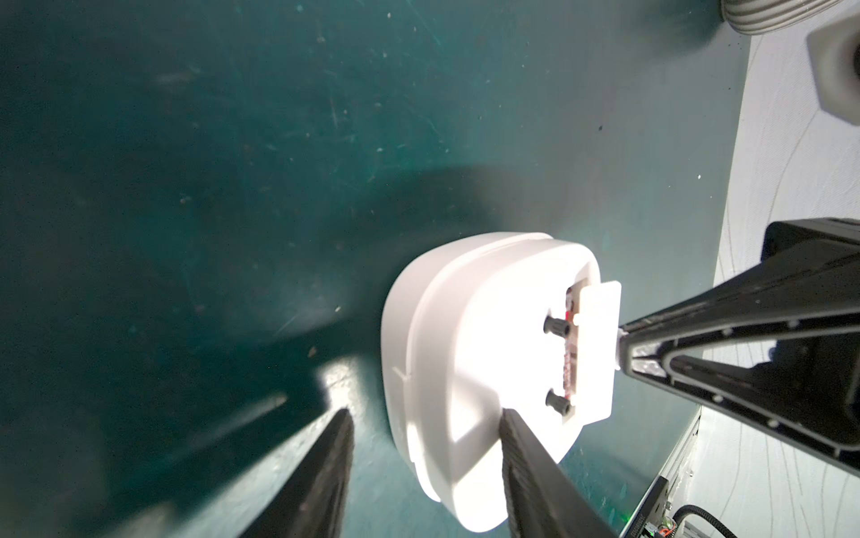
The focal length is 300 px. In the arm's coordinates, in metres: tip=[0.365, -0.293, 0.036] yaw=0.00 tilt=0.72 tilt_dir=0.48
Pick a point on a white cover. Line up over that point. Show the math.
White cover: at (598, 353)
Going straight down, the gripper lands at: (426, 431)
Gap right in the image ≈ 0.068 m
Gap up in the image ≈ 0.012 m
Image right, in the arm's axes = (cos(yaw), sin(yaw)) = (cos(0.00), sin(0.00)) = (1.000, 0.000)
Image up, in the arm's axes = (-sin(yaw), cos(yaw)) = (0.000, 1.000)
Move = gap right × image right + gap up × image up = 0.068 × (1.000, 0.000) + 0.012 × (0.000, 1.000) = (0.068, 0.012) m
Target = tip + move = (0.365, -0.293) + (0.068, 0.012) = (0.433, -0.281) m
Length of the move = √(0.068² + 0.012²) = 0.069 m
Lined up before moving (within 0.02 m)? 0.069 ≥ 0.02, so no
